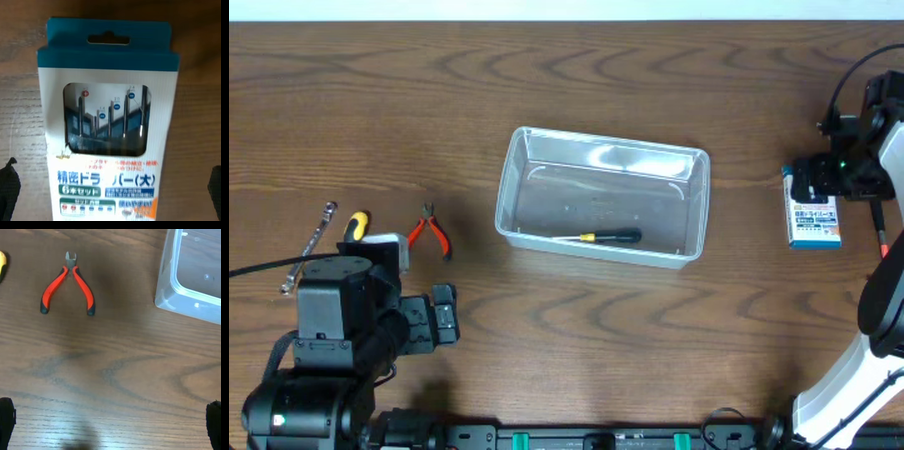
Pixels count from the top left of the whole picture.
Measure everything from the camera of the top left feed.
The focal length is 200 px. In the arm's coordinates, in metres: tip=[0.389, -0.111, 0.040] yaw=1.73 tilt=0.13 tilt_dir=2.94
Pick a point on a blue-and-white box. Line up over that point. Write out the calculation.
Blue-and-white box: at (108, 123)
Spot straight below the gripper: (109, 150)
Offset right in the image ≈ 0.000 m
Offset up in the image ≈ 0.016 m
Image right, in the arm's axes = (cos(yaw), sin(yaw)) = (cos(1.73), sin(1.73)) = (-0.159, 0.987)
Image up, in the arm's axes = (-sin(yaw), cos(yaw)) = (-0.987, -0.159)
Move = offset right × image right + offset up × image up = 0.000 × (-0.159, 0.987) + 0.016 × (-0.987, -0.159) = (-0.016, -0.003) m
Goal = tip + move = (0.389, -0.111) + (-0.016, -0.003) = (0.373, -0.114) m
Length of the move = √((-0.016)² + (-0.003)²) = 0.016 m
Lined up to begin with (within 0.02 m)? 0.016 < 0.02, so yes
